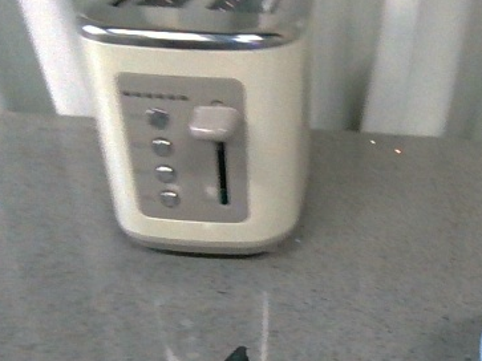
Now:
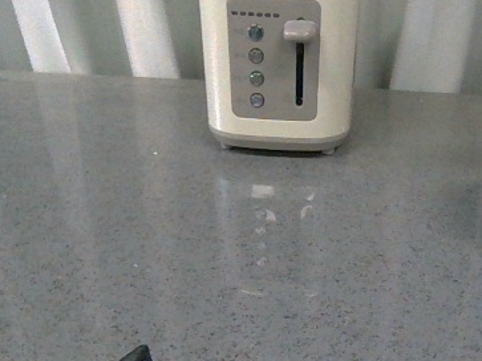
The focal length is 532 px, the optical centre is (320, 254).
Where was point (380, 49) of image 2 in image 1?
[351, 79]
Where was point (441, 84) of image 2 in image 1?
[422, 124]
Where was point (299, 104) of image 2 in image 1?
[225, 203]
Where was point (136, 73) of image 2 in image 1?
[57, 109]
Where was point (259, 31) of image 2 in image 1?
[162, 117]
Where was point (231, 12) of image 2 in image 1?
[123, 93]
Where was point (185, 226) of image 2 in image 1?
out of view
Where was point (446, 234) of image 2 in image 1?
out of view
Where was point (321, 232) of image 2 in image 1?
out of view
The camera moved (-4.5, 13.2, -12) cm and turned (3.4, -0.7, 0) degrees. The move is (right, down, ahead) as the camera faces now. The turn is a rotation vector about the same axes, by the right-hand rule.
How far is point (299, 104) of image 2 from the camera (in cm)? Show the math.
In image 1: (225, 203)
Lens distortion: small
Without the rotation = (225, 203) rotated by (-3.4, 0.7, 0) degrees = (232, 235)
Shift in y = 235 - 104 = 131 px
Pixels from centre = 235 - 254 = -19 px
Depth = (focal length · move down - pixels from centre · move ahead) / shift = (532 · 13.2 - (-19) · (-12)) / 131 = (7022.4 - 228) / 131 = 6794.4 / 131 = 51.9 cm
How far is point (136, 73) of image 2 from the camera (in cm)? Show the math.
In image 1: (57, 109)
Lens distortion: small
Without the rotation = (57, 109) rotated by (-3.4, 0.7, 0) degrees = (69, 143)
Shift in y = 143 - 73 = 70 px
Pixels from centre = 143 - 254 = -111 px
Depth = (focal length · move down - pixels from centre · move ahead) / shift = (532 · 13.2 - (-111) · (-12)) / 70 = (7022.4 - 1332) / 70 = 5690.4 / 70 = 81.3 cm
